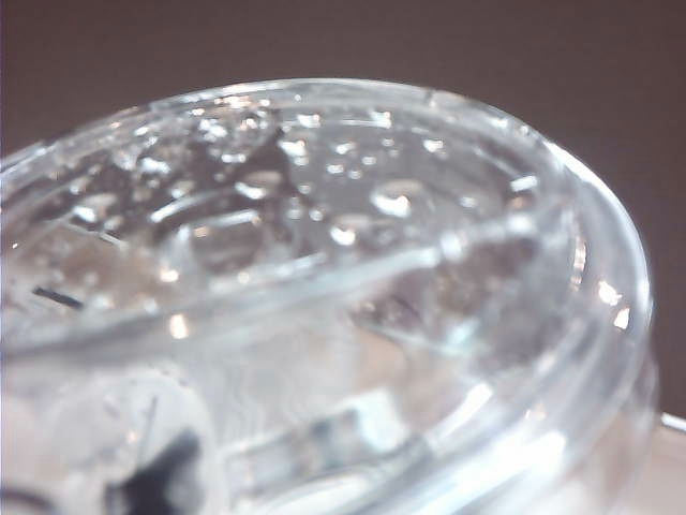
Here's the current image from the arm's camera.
1. Find the distance between pixel 629,108 and the camera. Use cm.
30.6cm or so.
2. Would you say pixel 27,58 or pixel 647,83 is farther from the camera?
Pixel 27,58 is further away.
3. I want to know how far pixel 122,78 is from the camera. Use cm.
Roughly 53.3cm from the viewpoint.
4. Between pixel 647,83 and pixel 89,30, what's the distance (cm)?
Roughly 52.8cm in a straight line.
5. At what distance from the camera does pixel 89,30 appear (cm)?
Approximately 52.2cm.
6. does the camera sit more than 19cm from pixel 597,168
Reply YES or NO.
YES
7. Estimate the distance from the camera to pixel 73,99. Use cm.
Estimated at 59.4cm.
